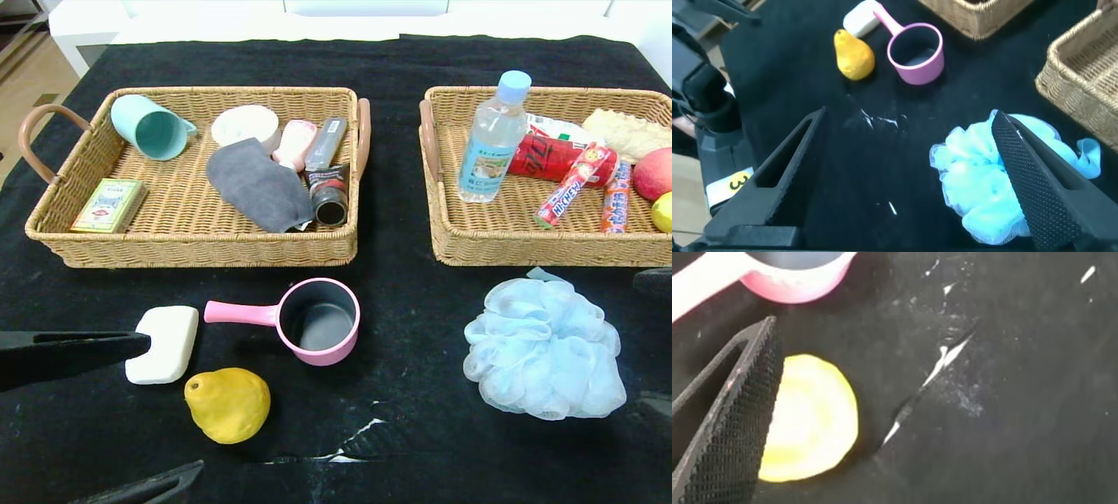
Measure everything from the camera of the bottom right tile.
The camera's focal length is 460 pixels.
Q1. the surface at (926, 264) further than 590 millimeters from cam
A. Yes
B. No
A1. B. No

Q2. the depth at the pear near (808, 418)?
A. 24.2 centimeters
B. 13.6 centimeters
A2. A. 24.2 centimeters

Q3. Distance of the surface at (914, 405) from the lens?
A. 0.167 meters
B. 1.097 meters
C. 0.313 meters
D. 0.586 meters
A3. C. 0.313 meters

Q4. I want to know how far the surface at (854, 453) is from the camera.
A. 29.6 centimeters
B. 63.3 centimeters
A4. A. 29.6 centimeters

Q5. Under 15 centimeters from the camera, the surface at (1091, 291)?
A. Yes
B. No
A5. B. No

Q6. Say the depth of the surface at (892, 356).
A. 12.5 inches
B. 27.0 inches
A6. A. 12.5 inches

